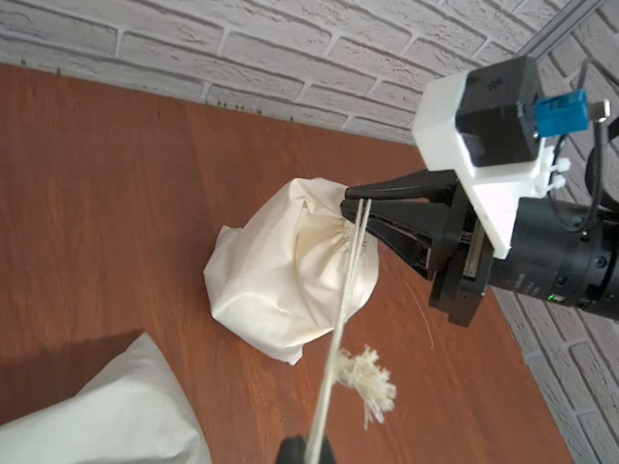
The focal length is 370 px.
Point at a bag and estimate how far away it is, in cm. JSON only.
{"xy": [276, 267], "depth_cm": 30.5}
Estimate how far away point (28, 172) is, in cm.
40.9
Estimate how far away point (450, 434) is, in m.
0.543
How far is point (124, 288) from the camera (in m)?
0.404
